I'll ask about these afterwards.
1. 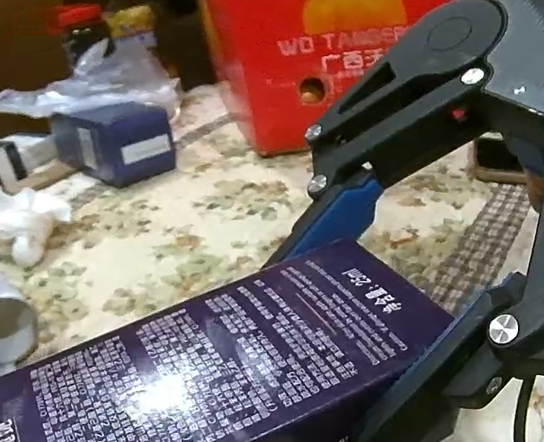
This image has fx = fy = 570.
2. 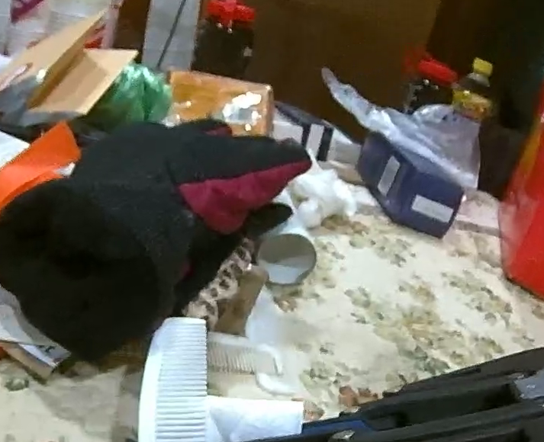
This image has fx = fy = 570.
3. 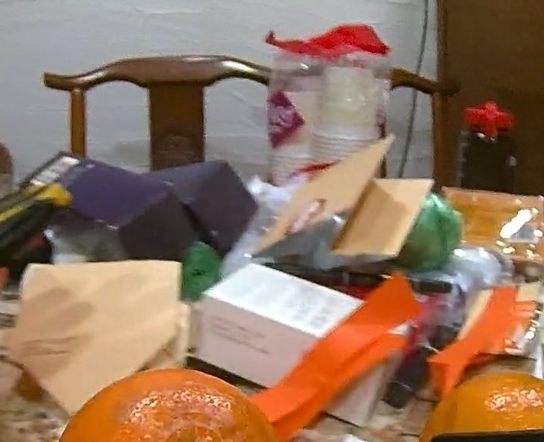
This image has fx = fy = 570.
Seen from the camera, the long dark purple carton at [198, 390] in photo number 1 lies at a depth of 4.8 inches.
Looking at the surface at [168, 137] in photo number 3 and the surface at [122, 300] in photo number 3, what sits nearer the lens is the surface at [122, 300] in photo number 3.
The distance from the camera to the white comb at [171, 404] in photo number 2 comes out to 6.6 inches.
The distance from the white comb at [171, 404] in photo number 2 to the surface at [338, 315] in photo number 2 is 8.3 inches.
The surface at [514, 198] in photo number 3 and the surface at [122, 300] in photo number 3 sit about 16.1 inches from each other.
